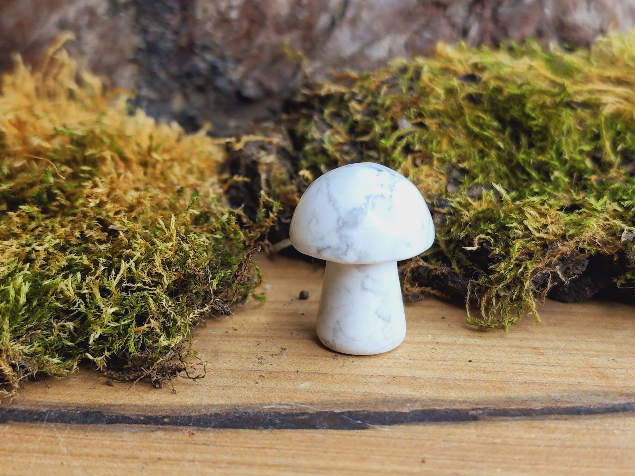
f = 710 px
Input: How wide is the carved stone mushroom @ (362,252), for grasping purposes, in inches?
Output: 0.9in
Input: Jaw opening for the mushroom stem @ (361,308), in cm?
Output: 1.6cm
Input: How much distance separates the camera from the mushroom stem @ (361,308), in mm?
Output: 128mm
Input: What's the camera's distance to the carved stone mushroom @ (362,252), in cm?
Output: 11.8cm
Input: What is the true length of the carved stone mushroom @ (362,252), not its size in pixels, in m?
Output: 0.033m
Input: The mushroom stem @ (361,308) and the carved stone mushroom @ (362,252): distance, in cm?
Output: 1.4cm
